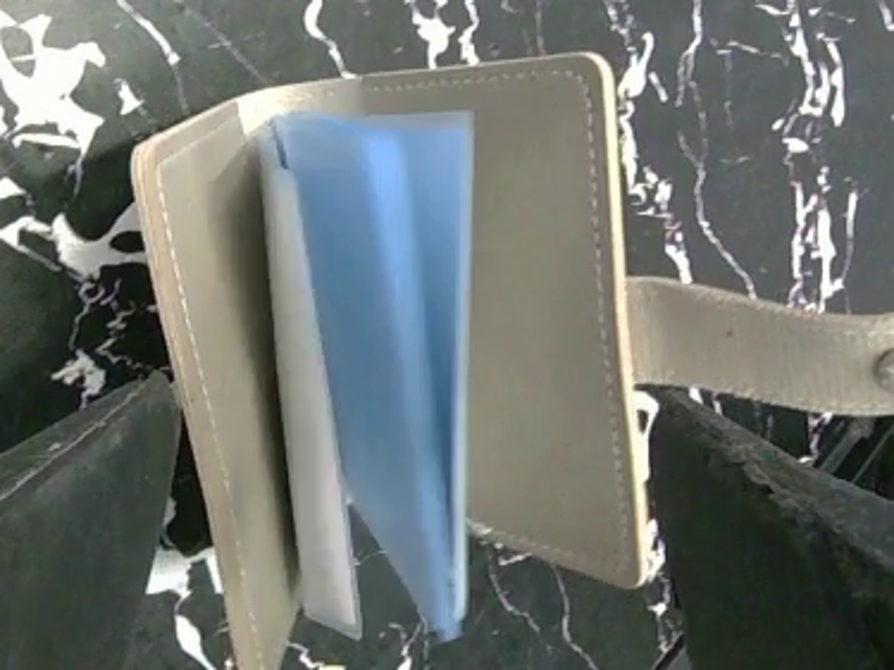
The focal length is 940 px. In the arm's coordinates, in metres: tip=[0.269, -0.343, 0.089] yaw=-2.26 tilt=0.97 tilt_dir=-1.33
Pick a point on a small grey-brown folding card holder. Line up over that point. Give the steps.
Small grey-brown folding card holder: pixel (413, 335)
Where the gripper would land: (338, 391)
Error right in the image ≈ 0.008 m
Error up in the image ≈ 0.011 m
Image right, in the arm's axes = (cos(yaw), sin(yaw)) = (cos(-2.26), sin(-2.26)) = (-0.636, -0.772)
Image up, in the arm's axes = (-sin(yaw), cos(yaw)) = (0.772, -0.636)
Move = error right × image right + error up × image up = 0.008 × (-0.636, -0.772) + 0.011 × (0.772, -0.636) = (0.003, -0.013) m
New position = tip + move = (0.269, -0.343) + (0.003, -0.013) = (0.272, -0.356) m
Length of the move = √(0.003² + (-0.013)²) = 0.013 m
Already lined up (within 0.02 m)? 0.013 < 0.02, so yes
